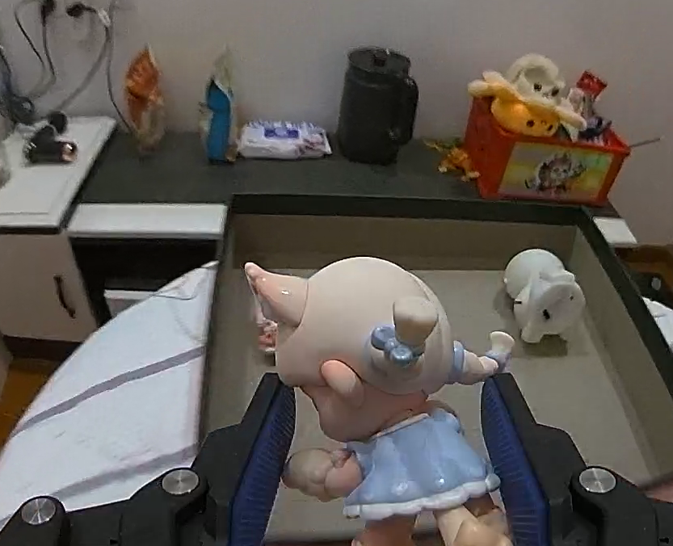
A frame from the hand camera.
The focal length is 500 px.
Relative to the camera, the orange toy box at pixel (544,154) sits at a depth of ninety-three centimetres.
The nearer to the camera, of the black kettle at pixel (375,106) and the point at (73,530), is the point at (73,530).
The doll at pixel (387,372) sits nine centimetres from the camera.
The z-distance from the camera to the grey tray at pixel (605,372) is thirty-one centimetres.
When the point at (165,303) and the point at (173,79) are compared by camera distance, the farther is the point at (173,79).
